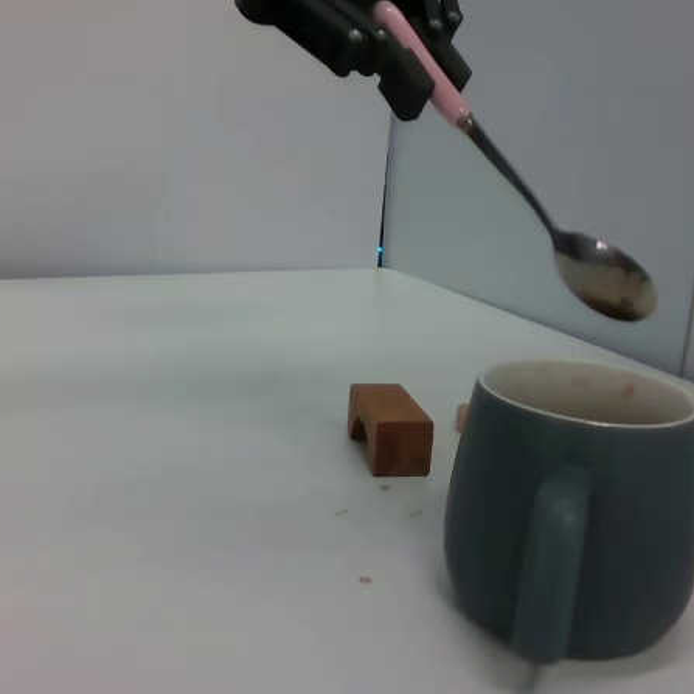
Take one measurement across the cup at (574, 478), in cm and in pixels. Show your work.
Actual size ≈ 11.6 cm
Edges: (570, 656), (578, 362)
Apparent size = √((578 − 570)² + (656 − 362)²) = 294 px
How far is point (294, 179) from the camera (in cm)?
94.1
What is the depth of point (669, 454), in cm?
31.2
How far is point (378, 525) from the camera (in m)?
0.421
